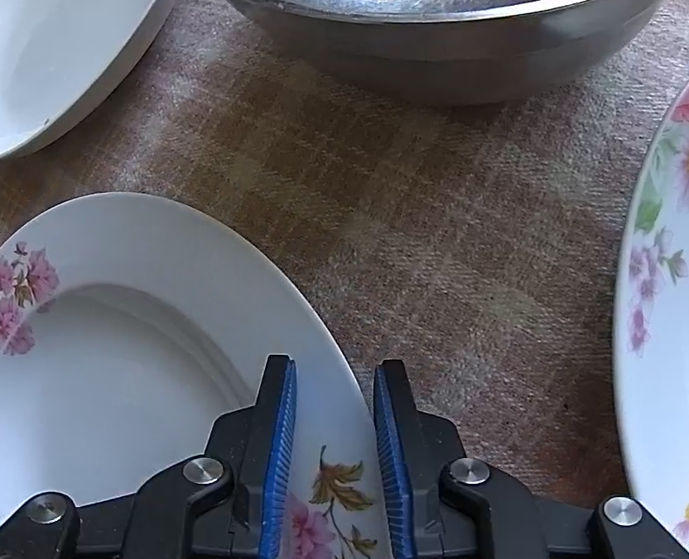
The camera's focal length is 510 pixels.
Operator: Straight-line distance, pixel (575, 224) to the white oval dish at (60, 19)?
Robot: ~27.1 centimeters
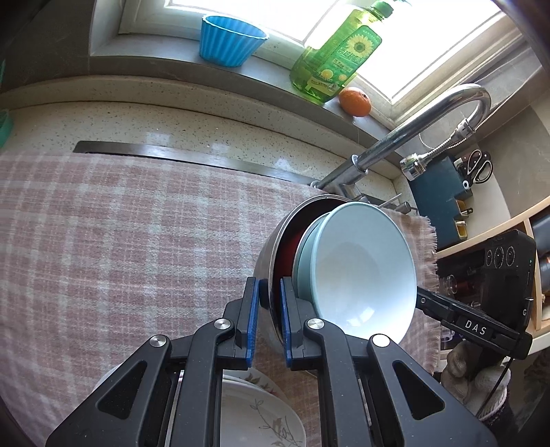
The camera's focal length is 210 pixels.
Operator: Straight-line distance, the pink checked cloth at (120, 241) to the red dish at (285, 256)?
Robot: ~15.5 centimeters
